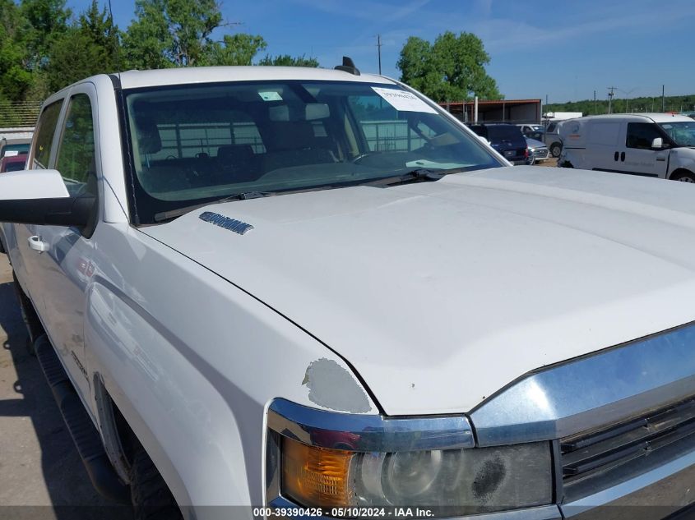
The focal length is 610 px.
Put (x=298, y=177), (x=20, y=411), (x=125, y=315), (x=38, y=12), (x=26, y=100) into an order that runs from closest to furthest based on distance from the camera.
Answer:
(x=125, y=315)
(x=298, y=177)
(x=20, y=411)
(x=26, y=100)
(x=38, y=12)

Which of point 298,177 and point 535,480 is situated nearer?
point 535,480

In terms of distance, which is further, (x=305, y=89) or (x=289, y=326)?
(x=305, y=89)

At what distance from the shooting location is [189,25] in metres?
55.4

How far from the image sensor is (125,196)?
2.16 metres

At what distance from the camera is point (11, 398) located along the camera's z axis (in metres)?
4.30

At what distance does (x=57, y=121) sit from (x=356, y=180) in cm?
180

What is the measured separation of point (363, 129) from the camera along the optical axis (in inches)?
120

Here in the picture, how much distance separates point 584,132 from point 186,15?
48.9 meters

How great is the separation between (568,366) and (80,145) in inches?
94.2

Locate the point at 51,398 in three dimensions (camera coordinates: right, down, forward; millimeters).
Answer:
(-2056, 959, 4254)

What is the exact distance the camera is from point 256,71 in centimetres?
293

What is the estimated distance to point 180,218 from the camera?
209cm

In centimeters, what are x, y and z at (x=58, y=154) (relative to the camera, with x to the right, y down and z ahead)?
(-151, -55, 320)

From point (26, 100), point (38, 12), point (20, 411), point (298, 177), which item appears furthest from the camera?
point (38, 12)

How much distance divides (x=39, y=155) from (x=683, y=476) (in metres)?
4.05

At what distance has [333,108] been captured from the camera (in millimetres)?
3010

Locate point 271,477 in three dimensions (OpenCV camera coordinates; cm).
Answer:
(-15, 41, 117)

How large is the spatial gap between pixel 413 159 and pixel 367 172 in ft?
1.04

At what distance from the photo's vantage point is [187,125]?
8.33 ft

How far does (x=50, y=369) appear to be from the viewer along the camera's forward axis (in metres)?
3.37

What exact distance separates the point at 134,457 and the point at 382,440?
1214 millimetres
